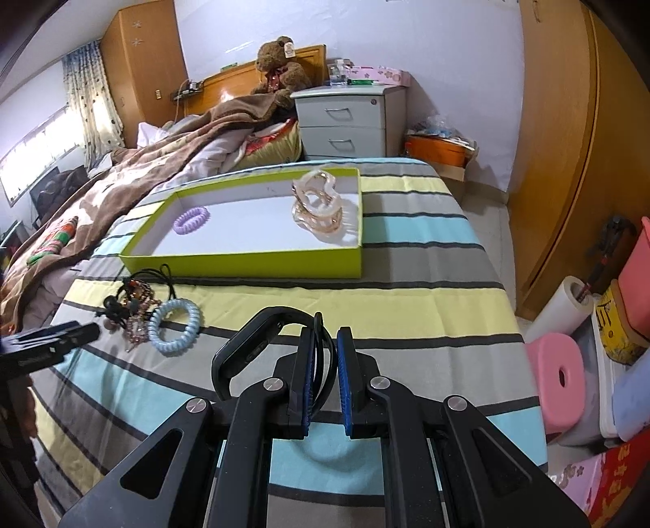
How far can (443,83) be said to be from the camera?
87.8 cm

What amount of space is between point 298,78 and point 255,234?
1116 millimetres

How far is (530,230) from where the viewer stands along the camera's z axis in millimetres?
633

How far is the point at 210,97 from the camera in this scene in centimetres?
148.6

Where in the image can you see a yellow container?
(617,329)

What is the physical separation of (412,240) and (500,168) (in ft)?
4.25

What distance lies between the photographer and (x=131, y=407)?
0.442ft

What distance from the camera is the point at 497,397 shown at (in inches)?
4.65

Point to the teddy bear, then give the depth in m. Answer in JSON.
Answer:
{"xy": [280, 68], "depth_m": 0.926}

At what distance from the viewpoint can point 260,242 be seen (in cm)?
25.3

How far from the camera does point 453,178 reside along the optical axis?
95.9cm

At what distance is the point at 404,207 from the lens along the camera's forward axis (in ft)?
0.89

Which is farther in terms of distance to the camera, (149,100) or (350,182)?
(149,100)

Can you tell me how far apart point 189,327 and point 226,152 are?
82.8 centimetres

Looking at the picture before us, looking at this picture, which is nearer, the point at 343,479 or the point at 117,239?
the point at 343,479

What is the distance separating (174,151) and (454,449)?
1398mm

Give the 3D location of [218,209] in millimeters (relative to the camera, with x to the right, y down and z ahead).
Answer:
(-144, -87, 316)

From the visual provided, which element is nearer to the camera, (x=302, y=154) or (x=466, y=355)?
(x=466, y=355)

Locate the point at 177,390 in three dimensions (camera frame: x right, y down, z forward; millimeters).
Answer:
(-108, 88, 148)
